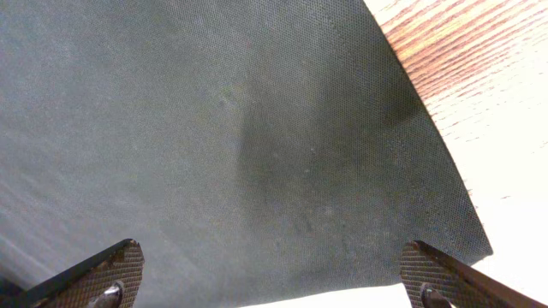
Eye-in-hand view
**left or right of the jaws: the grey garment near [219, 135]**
left

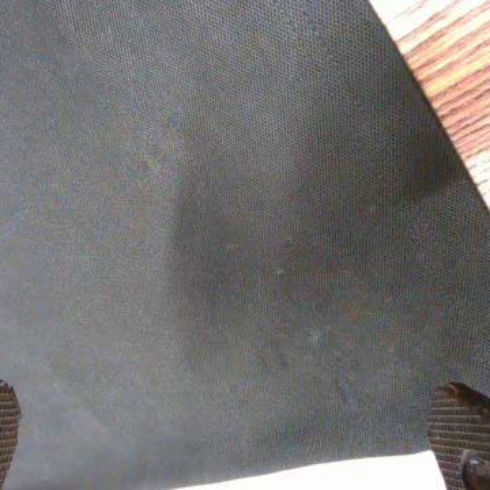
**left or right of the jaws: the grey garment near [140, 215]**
left

